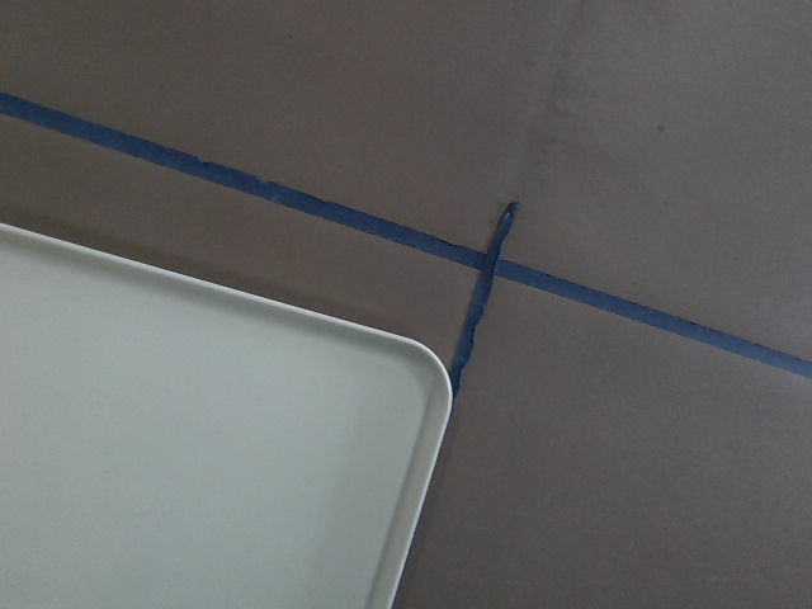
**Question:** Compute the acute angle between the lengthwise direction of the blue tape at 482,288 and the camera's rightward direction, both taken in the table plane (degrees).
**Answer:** 72

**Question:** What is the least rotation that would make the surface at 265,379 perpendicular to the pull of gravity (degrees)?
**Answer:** 0

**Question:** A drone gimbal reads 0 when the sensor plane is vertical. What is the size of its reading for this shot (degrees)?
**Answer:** 79

